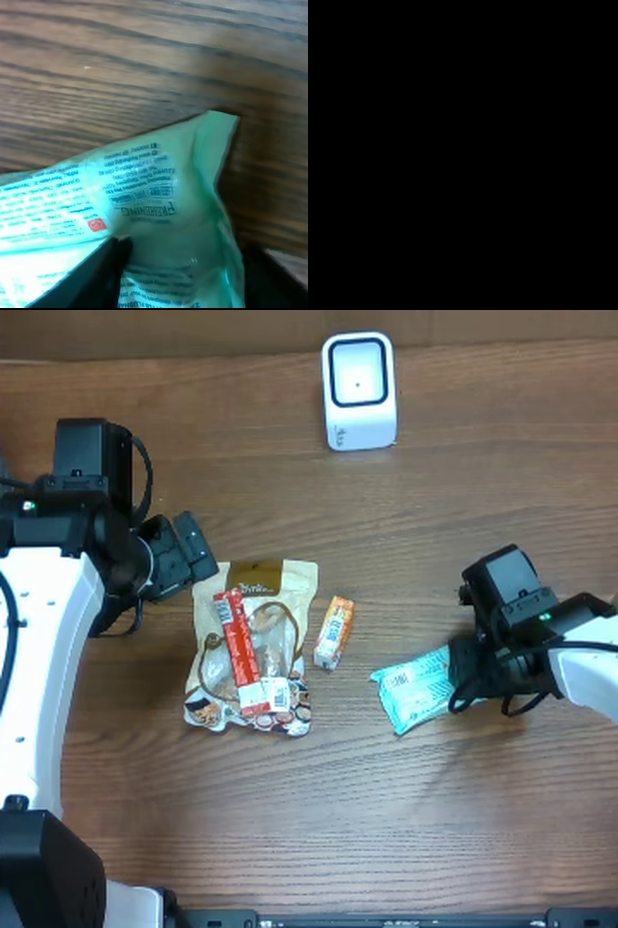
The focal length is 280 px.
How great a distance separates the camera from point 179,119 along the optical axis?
0.318ft

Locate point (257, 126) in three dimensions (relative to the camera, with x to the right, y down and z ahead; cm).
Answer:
(3.5, -0.9, 9.0)

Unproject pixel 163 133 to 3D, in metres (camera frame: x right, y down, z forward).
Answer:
(0.003, -0.007, 0.092)

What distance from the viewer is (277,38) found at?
0.082 meters

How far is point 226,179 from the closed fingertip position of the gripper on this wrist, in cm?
3.0

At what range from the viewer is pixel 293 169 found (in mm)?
89

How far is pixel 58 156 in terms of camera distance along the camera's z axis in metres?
0.115

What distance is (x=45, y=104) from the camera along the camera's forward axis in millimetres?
111

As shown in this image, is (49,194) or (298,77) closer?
(298,77)

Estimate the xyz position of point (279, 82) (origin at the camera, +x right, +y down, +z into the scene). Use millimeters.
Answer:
(40, -23, 85)

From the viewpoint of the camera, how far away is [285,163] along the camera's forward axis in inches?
3.54

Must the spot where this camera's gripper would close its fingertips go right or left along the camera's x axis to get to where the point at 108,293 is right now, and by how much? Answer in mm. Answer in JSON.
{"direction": "left", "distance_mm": 23}

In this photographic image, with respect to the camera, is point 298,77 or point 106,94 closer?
point 298,77

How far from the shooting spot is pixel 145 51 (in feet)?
0.312

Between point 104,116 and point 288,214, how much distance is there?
7.5 centimetres

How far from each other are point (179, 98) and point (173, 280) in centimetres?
6.3

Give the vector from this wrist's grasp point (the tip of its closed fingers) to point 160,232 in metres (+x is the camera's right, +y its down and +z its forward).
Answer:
(-0.008, -0.008, 0.001)

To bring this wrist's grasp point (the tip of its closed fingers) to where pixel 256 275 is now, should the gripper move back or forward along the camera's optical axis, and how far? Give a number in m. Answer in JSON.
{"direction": "back", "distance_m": 0.022}

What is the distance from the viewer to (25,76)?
11.1cm

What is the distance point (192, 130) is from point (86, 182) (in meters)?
0.040

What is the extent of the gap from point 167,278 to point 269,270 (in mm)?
41

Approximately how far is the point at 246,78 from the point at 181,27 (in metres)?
0.027

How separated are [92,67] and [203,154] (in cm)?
5.1

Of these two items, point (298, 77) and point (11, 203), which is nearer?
point (298, 77)

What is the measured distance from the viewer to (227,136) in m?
0.092
